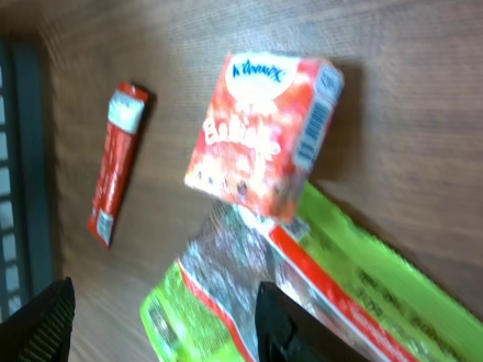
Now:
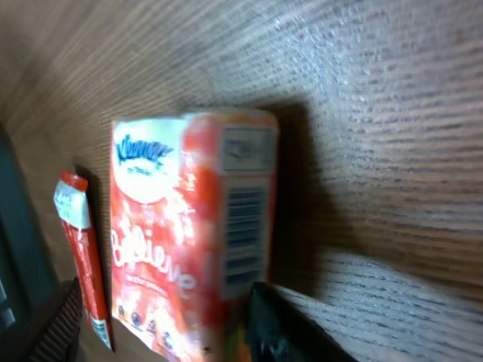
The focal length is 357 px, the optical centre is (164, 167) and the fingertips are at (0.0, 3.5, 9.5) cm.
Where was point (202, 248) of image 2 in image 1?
[293, 130]
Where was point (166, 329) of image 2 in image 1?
[241, 182]
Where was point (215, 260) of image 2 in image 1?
[297, 139]
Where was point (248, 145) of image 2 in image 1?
[331, 81]
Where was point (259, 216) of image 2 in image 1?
[321, 125]
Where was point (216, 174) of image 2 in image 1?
[313, 91]
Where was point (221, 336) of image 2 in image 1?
[287, 186]
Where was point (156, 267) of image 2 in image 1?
[244, 144]
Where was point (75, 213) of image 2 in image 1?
[127, 118]
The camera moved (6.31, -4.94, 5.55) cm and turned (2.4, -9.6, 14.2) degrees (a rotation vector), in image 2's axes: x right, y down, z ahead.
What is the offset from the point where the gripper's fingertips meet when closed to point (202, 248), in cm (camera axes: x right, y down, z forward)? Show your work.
In image 1: (293, 130)
Lens distortion: small
Corrected for the turn = (293, 130) rotated by (-2.4, 9.6, -14.2) degrees = (352, 102)
Disparity in x = 352 − 202 = 150 px
Pixels from centre = 352 − 164 = 188 px
Depth = (focal length × move right − pixels from centre × move ahead) / disparity = (357 × 6.31 − 188 × 5.55) / 150 = (2252.67 − 1043.4) / 150 = 1209.27 / 150 = 8.1 cm
Right of the camera = (x − centre x) × depth / focal length = (202 − 164) × 8.1 / 357 = 0.9 cm
Down from the camera = (y − centre y) × depth / focal length = (248 − 167) × 8.1 / 357 = 1.8 cm
Offset = (right, down, depth) − fingertips = (0.9, 1.8, 8.1) − (0.0, 3.5, 9.5) = (0.9, -1.7, -1.4) cm
Is that point where the fingertips would close? no
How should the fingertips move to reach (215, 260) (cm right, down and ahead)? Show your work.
In image 1: (297, 139)
Lens distortion: small
Corrected for the turn = (297, 139) rotated by (-2.4, 9.6, -14.2) degrees = (359, 110)
Disparity in y = 110 − 260 = -150 px
Pixels from centre = 110 − 167 = -57 px
Depth = (focal length × move down − pixels from centre × move ahead) / disparity = (357 × (-4.94) − (-57) × 5.55) / (-150) = (-1763.58 − (-316.35)) / (-150) = -1447.23 / (-150) = 9.6 cm
Right of the camera = (x − centre x) × depth / focal length = (215 − 164) × 9.6 / 357 = 1.4 cm
Down from the camera = (y − centre y) × depth / focal length = (260 − 167) × 9.6 / 357 = 2.5 cm
Offset = (right, down, depth) − fingertips = (1.4, 2.5, 9.6) − (0.0, 3.5, 9.5) = (1.4, -1.0, 0.1) cm
Is that point where the fingertips would close? maybe
